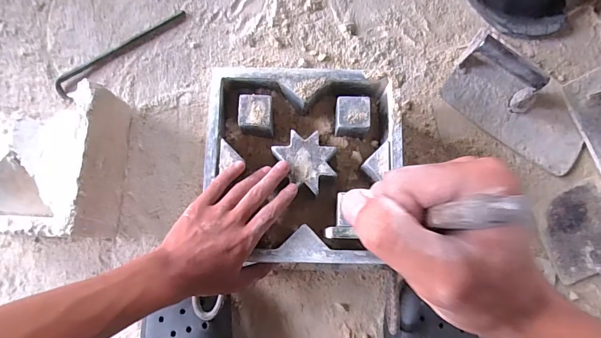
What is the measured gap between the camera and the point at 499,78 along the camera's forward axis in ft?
1.87

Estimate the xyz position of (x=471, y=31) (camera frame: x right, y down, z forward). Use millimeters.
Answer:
(275, -221, 591)

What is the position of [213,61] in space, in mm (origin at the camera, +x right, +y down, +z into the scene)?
(-140, -174, 590)

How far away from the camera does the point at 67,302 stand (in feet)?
0.87

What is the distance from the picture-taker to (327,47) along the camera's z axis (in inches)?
23.11

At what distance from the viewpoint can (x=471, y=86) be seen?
1.844 ft

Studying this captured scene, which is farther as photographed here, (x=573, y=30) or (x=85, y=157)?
(x=573, y=30)

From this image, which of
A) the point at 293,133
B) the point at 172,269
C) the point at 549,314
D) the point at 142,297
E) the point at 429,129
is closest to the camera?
the point at 549,314

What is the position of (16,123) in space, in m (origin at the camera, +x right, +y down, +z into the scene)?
(-0.375, -0.061, 0.484)

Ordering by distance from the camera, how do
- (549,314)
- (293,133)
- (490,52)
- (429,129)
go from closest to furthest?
(549,314) → (293,133) → (490,52) → (429,129)

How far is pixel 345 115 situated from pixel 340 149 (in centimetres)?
5.1

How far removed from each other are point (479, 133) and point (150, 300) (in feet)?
1.66

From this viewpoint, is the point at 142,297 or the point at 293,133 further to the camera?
the point at 293,133

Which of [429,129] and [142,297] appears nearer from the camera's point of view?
[142,297]

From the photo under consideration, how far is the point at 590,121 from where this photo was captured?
55.4 cm

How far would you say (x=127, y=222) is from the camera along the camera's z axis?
0.53 meters

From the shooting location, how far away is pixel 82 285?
0.29 m

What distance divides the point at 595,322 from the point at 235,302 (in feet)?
1.39

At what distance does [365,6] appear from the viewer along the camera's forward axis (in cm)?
60.2

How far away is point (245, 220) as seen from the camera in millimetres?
389

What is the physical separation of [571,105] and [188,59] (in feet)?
1.96

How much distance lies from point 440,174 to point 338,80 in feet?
0.99

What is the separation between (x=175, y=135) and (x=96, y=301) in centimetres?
32.5
